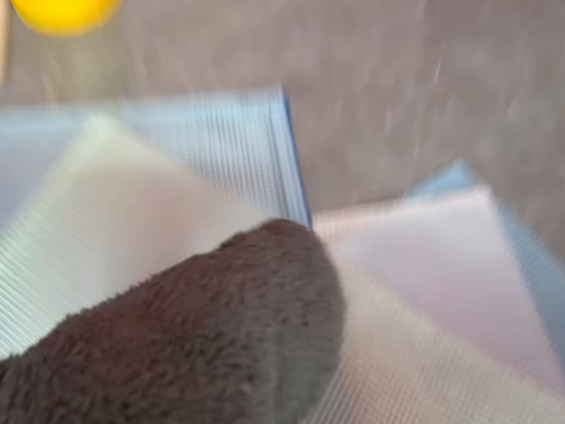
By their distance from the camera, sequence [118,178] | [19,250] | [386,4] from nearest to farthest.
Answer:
[19,250]
[118,178]
[386,4]

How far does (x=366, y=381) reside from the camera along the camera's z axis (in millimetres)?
241

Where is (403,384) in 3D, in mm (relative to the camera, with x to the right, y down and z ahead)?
(59, 84, 244)

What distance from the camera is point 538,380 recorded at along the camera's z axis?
0.26 meters

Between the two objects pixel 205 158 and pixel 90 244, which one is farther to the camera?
pixel 205 158

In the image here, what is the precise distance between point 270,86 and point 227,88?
0.03 m

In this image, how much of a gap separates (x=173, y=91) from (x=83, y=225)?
0.371 feet

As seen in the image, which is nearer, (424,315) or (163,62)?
(424,315)

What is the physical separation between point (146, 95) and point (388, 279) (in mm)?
193

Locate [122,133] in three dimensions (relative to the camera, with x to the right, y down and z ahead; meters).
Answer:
(-0.109, -0.051, 0.287)

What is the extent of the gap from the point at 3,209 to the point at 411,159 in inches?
10.28

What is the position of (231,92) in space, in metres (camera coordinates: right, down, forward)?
(-0.038, -0.077, 0.318)

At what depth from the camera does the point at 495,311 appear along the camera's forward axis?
0.902 ft

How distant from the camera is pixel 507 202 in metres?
0.31

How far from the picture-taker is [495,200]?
1.023 feet

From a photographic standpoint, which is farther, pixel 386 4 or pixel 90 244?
pixel 386 4

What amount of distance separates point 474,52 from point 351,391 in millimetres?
247

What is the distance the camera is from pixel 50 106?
0.29 metres

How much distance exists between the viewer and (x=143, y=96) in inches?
11.97

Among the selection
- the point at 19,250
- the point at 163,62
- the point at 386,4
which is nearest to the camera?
the point at 19,250

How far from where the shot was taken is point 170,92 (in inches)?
12.18

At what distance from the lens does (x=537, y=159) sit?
0.33m

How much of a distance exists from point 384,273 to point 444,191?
67mm
